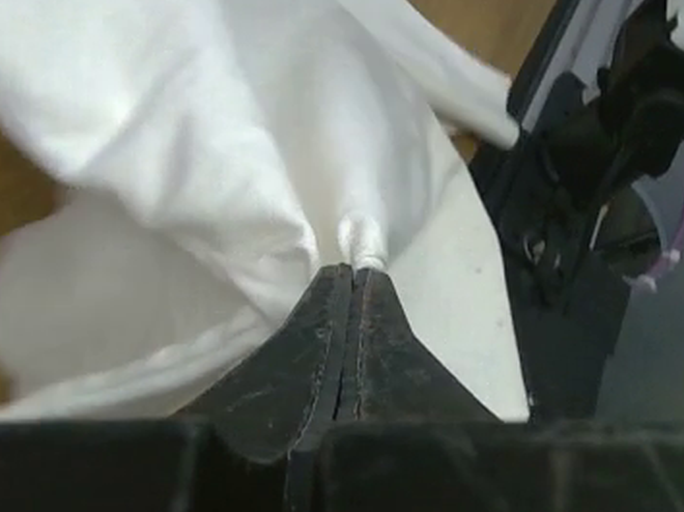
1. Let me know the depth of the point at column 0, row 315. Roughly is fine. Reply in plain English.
The point at column 0, row 315 is at a depth of 304 mm.
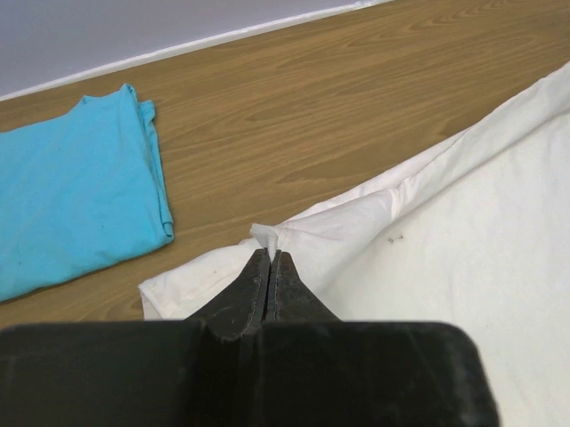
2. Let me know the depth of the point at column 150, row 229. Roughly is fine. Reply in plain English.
The point at column 150, row 229 is at a depth of 326 mm.
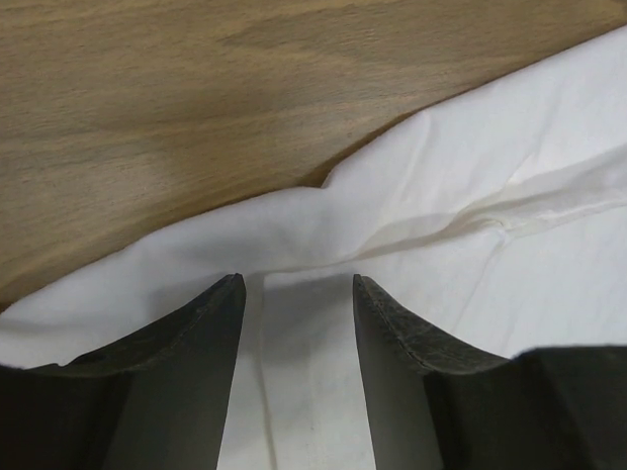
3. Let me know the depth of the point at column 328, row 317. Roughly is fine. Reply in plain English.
The point at column 328, row 317 is at a depth of 160 mm.
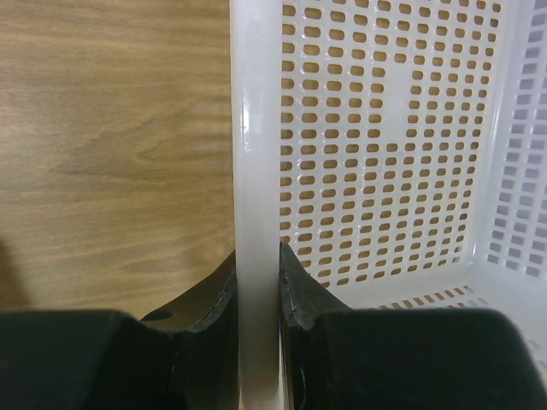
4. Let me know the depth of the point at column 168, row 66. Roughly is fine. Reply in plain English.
The point at column 168, row 66 is at a depth of 176 mm.
